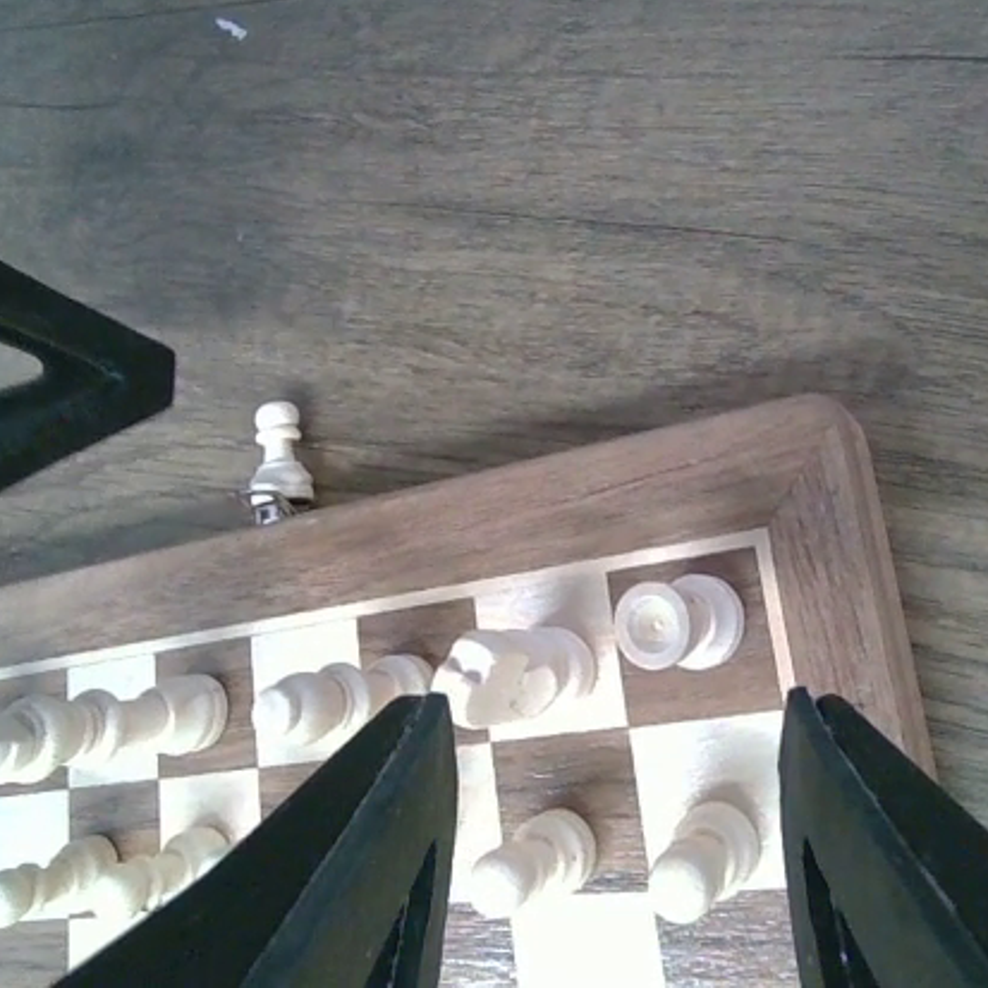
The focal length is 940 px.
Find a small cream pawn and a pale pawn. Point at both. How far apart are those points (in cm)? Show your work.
Small cream pawn: at (549, 855), depth ~ 16.7 cm
Pale pawn: at (501, 675), depth ~ 15.7 cm
Difference in the image plane ~ 3.6 cm
Depth difference = 16.7 - 15.7 = 1.0 cm
Total distance = sqrt(difference in the image plane**2 + depth difference**2) = sqrt(3.6**2 + 1.0**2) = 3.7 cm
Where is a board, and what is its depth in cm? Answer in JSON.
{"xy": [656, 742], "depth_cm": 17.7}
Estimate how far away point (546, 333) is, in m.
0.231
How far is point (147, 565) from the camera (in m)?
0.236
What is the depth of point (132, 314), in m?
0.289
